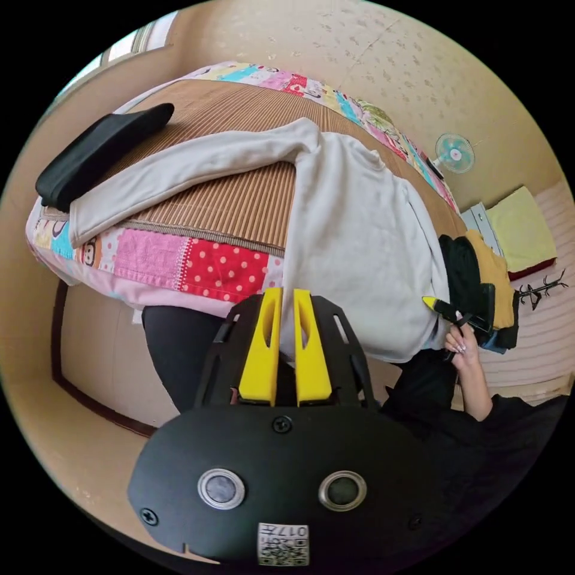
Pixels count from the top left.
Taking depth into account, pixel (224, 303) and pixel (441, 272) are 703 millimeters apart.
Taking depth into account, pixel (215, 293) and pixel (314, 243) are 217 millimeters apart.
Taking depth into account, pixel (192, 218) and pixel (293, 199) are 229 millimeters apart.
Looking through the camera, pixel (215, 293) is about 296 millimeters away.
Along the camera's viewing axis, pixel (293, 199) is 366 millimeters out.
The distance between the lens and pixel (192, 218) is 282 millimeters.
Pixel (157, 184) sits 253 millimeters from the camera.
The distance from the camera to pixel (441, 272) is 471 millimeters.
